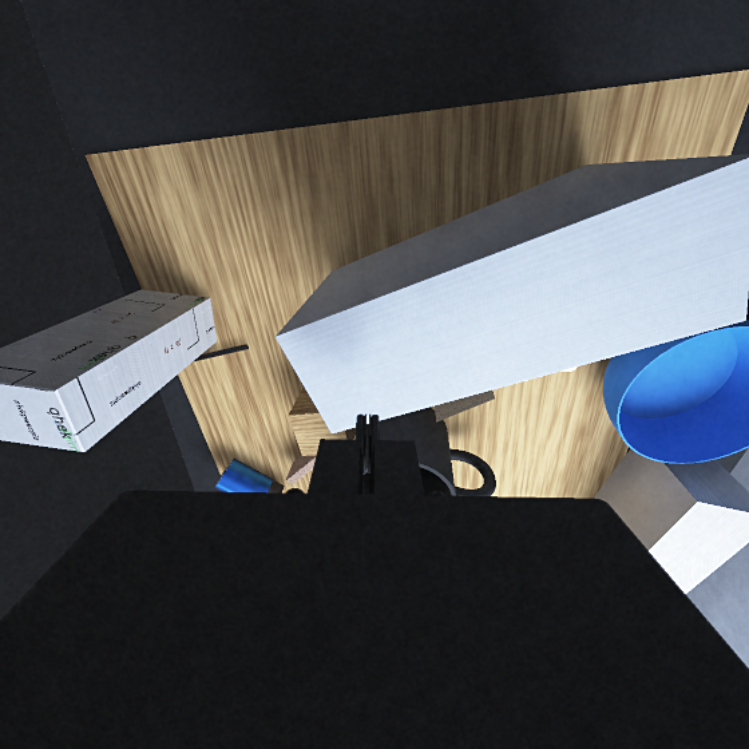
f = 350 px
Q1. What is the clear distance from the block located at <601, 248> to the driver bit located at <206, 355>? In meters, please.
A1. 0.097 m.

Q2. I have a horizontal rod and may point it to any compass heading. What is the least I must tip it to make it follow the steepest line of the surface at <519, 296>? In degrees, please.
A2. 0 deg.

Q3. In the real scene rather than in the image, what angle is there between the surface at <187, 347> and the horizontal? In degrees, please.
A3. 90 deg.

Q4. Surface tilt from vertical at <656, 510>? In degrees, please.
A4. 0 deg.

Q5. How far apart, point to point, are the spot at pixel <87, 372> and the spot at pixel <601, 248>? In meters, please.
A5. 0.237 m.

